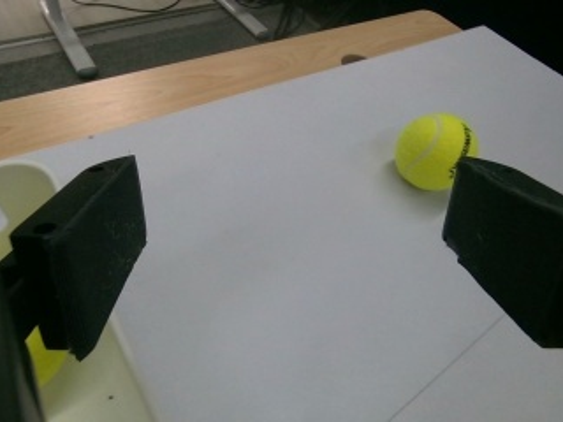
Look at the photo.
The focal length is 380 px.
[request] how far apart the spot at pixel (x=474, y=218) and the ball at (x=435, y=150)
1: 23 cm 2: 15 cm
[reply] 1
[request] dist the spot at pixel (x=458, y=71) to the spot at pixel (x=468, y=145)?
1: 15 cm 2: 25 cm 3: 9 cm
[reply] 2
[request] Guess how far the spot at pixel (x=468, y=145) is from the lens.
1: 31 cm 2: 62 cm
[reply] 1
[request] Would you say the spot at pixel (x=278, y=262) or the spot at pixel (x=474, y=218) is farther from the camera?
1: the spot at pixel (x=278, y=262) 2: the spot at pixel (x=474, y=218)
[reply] 1
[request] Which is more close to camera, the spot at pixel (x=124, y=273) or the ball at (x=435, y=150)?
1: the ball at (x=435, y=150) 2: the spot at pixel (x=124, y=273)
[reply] 2
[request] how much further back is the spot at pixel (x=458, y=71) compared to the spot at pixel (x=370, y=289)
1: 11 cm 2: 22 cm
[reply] 2
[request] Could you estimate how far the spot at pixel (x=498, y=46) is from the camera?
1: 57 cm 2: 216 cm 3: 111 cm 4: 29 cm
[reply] 1
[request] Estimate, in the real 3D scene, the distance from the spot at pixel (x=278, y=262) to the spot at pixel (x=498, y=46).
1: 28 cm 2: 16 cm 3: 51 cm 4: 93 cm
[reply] 3
